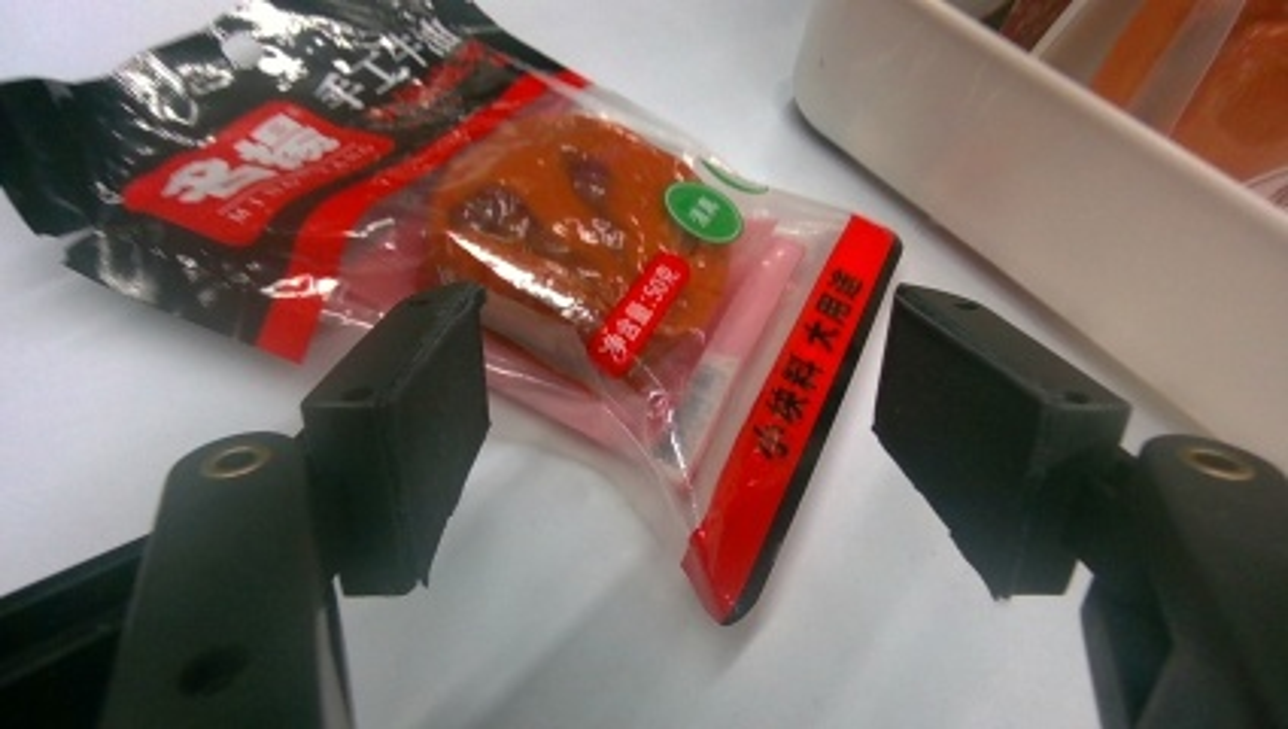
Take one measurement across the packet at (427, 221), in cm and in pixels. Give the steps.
Physical span ≈ 15.3 cm
Endpoints: (132, 61), (823, 437)
Span in pixels = √((823 − 132)² + (437 − 61)²) = 787 px
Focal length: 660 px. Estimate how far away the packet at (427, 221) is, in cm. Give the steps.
Distance from the camera = focal length × physical span / span in pixels = 660 × 15.3 / 787 = 12.8 cm
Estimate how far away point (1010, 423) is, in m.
0.074
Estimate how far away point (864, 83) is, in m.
0.166
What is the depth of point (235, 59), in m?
0.140
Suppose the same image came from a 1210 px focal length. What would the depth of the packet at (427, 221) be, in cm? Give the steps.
Distance from the camera = focal length × physical span / span in pixels = 1210 × 15.3 / 787 = 23.5 cm
